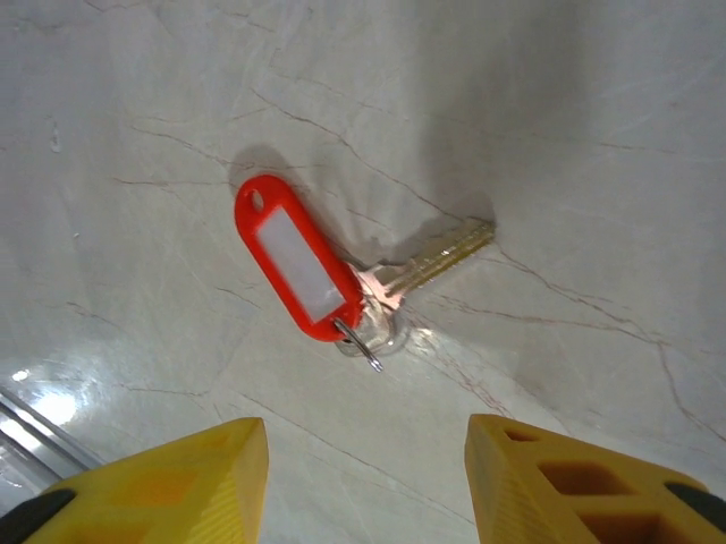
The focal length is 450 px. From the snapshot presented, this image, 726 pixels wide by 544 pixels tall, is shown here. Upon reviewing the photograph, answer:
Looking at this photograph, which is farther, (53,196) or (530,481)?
(53,196)

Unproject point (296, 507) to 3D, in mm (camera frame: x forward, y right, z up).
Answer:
(159, -22, -84)

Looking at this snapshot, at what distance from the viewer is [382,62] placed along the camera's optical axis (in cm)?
9.2

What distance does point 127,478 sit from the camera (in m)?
0.069

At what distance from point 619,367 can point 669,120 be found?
4.7cm

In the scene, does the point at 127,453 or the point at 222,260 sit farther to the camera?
the point at 127,453

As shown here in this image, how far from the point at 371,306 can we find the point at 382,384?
23 millimetres

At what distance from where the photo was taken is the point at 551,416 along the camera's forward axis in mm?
100

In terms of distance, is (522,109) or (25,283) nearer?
(522,109)

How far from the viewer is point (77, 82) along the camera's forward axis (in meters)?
0.141

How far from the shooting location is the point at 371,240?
0.108 metres

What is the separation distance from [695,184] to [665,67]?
0.020m

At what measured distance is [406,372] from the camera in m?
0.115

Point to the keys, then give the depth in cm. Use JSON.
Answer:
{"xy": [296, 264], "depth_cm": 12.0}

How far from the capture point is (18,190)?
0.182 meters

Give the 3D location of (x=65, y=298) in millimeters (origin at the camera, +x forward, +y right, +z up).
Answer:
(193, -127, -11)

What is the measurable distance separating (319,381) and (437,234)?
6.0 centimetres

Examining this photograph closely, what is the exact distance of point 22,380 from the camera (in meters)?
0.249
